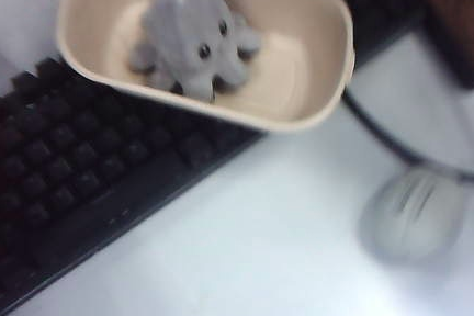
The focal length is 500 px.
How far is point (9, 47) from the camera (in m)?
0.407
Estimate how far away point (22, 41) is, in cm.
40.9
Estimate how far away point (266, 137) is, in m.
0.400
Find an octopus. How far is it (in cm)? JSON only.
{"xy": [193, 46], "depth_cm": 31.7}
